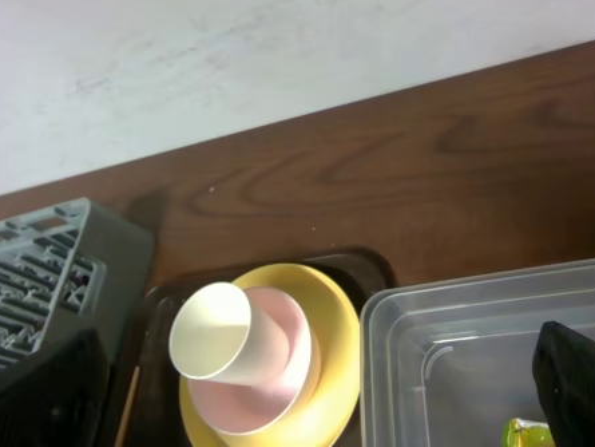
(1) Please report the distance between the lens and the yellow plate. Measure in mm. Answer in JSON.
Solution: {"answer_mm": 344}
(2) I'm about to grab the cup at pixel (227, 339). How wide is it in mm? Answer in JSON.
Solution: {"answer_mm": 93}
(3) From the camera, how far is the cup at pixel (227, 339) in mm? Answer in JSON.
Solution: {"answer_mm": 333}
